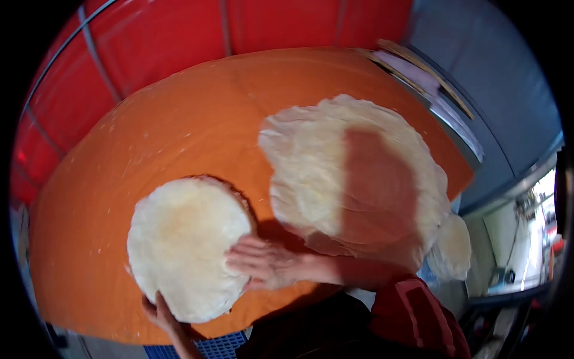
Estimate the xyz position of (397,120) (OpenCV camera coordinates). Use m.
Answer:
(0.468, -0.317, 0.658)

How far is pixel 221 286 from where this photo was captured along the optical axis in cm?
33.5

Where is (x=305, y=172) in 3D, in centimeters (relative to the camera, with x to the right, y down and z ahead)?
(4.4, -5.9, 51.2)

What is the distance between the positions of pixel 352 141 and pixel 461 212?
2.846 m

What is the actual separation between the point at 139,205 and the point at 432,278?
4.895 ft

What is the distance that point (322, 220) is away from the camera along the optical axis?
17.85 inches

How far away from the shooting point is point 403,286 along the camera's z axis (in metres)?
0.222

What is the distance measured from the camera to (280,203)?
0.468 meters

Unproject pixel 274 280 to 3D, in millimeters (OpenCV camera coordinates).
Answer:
(-27, 148, 288)

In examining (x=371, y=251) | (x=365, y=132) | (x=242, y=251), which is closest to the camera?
(x=242, y=251)

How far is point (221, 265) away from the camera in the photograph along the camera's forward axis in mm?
357

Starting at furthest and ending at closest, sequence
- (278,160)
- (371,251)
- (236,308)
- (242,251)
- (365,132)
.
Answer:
(365,132) > (278,160) > (371,251) > (236,308) > (242,251)

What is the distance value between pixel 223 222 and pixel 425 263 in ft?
3.768

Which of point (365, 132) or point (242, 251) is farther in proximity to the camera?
point (365, 132)

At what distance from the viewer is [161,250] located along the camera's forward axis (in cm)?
35.8

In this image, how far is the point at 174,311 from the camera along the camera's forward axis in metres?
0.296

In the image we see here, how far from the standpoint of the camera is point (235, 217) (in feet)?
1.338

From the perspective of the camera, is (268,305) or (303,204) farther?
(303,204)

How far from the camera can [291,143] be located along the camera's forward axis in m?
0.554

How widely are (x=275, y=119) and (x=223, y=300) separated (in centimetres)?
56.3

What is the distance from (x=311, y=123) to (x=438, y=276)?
111.1 centimetres

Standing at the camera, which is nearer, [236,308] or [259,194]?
[236,308]

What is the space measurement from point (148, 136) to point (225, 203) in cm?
51.3
